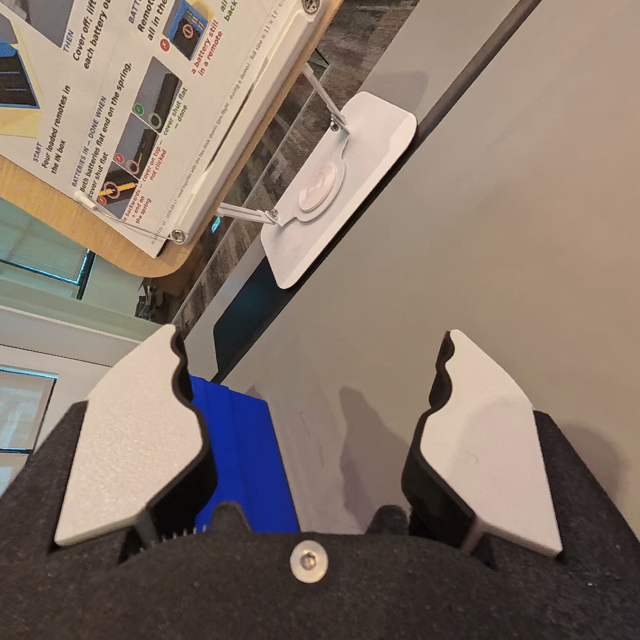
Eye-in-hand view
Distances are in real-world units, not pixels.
Input: dist the spot at [302, 176] to the spot at [20, 22]? Roughly is fine.
Output: 29 cm.
Input: Does the gap between the lens and the spot at [190, 473] exceed 20 cm?
Output: No.
Input: Judging by depth only, is the spot at [50, 458] nearer to the viewer than the spot at [302, 176]?
Output: Yes.
Input: What's the extra depth of the spot at [379, 446] beyond the spot at [594, 392]? Roughly is fine.
Output: 7 cm.
Input: So which is further, the spot at [250, 291] or the spot at [20, 22]?
Output: The spot at [250, 291].
Input: The spot at [594, 392] and the spot at [250, 291]: distance? Roughly is fine.
Output: 40 cm.
